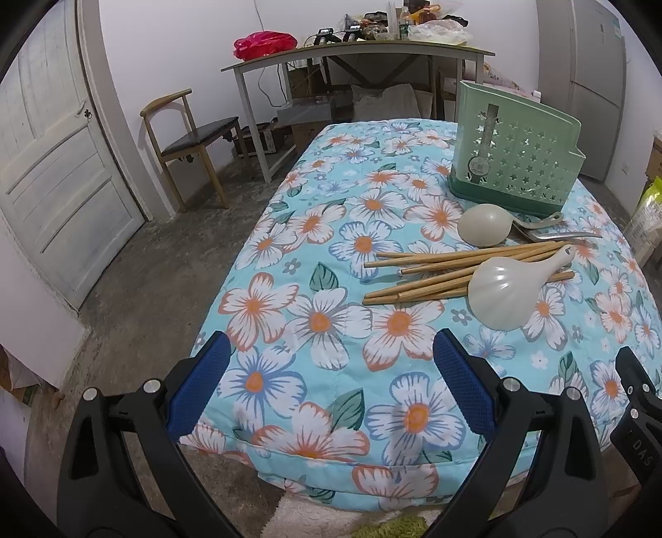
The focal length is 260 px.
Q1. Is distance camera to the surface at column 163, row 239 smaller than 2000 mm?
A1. Yes

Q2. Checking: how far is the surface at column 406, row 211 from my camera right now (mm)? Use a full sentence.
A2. In camera coordinates, the surface at column 406, row 211 has a depth of 261 mm.

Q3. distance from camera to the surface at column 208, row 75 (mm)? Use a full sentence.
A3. The distance from the camera to the surface at column 208, row 75 is 1243 mm.

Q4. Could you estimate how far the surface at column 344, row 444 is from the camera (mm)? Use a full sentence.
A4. The camera is separated from the surface at column 344, row 444 by 130 mm.

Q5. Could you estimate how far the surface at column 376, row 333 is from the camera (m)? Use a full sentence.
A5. The surface at column 376, row 333 is at a depth of 0.179 m.

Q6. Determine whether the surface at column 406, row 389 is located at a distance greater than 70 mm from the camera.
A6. Yes

